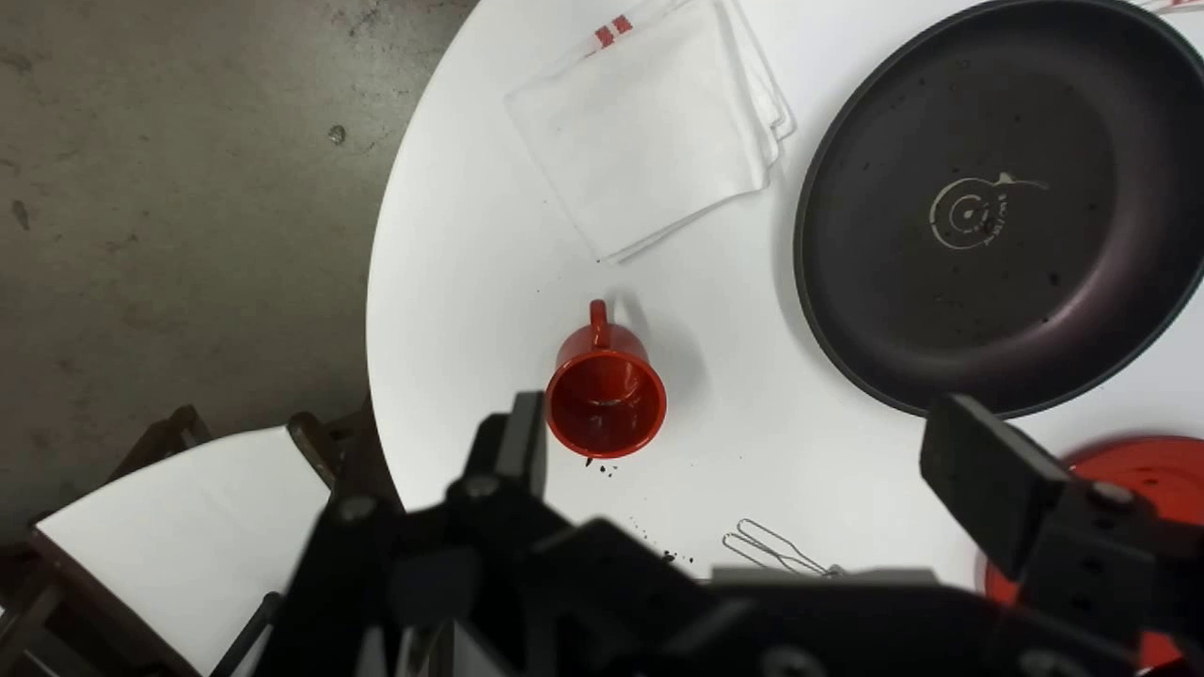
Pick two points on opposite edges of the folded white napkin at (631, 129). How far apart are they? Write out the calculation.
Actual size ≈ 18.0 cm
Edges: (543, 174), (764, 63)
Size in pixels = √((764 - 543)² + (174 - 63)²) = 247 px
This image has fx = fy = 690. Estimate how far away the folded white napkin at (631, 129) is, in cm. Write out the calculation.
Distance = focal length · actual size / size in pixels = 690 · 18.0 / 247 = 50.3 cm
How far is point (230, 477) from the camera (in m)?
0.971
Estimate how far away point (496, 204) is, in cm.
54.3
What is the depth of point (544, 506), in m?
0.111
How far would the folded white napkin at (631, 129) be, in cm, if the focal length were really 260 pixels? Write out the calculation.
Distance = focal length · actual size / size in pixels = 260 · 18.0 / 247 = 18.9 cm
